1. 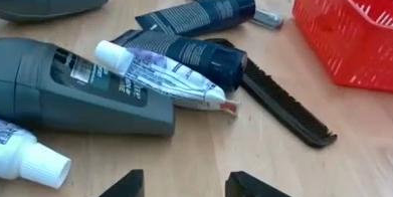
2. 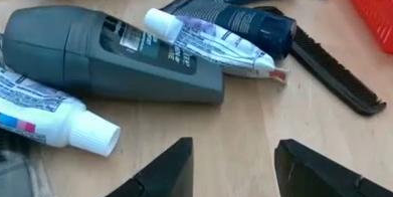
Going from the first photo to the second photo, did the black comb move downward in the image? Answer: no
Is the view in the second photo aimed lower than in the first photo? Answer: yes
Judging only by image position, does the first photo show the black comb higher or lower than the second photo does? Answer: lower
